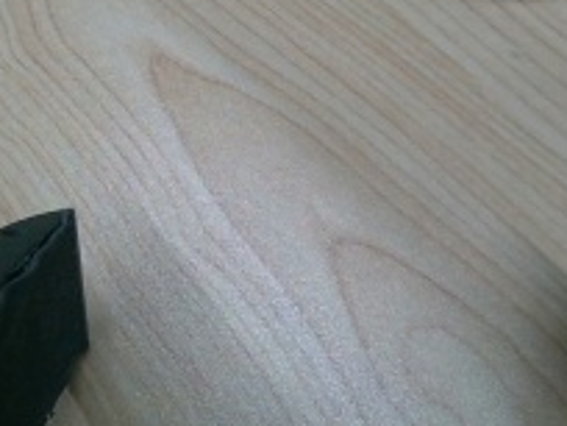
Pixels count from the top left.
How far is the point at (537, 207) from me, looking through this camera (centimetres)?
11.3 centimetres.
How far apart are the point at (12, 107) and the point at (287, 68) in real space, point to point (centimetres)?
5.8 centimetres.
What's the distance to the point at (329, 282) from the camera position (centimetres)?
10.6 centimetres.
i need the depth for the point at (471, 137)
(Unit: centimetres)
12.0 centimetres.
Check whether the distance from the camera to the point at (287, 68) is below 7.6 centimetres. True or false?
False.
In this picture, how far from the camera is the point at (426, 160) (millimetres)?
118 millimetres.
